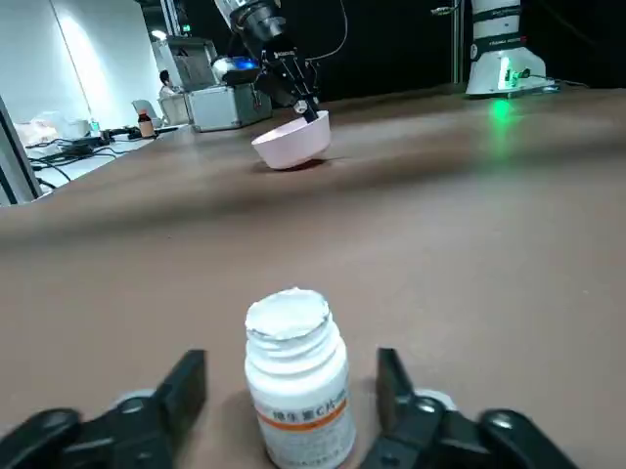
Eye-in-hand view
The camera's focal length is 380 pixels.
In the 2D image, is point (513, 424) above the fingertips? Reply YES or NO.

NO

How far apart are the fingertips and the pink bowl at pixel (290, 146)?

0.401 m

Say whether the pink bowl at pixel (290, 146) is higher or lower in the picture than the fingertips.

higher

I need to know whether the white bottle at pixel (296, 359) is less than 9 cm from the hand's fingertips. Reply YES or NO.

YES

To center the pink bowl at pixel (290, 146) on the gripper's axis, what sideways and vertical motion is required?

left: 0.032 m and up: 0.131 m

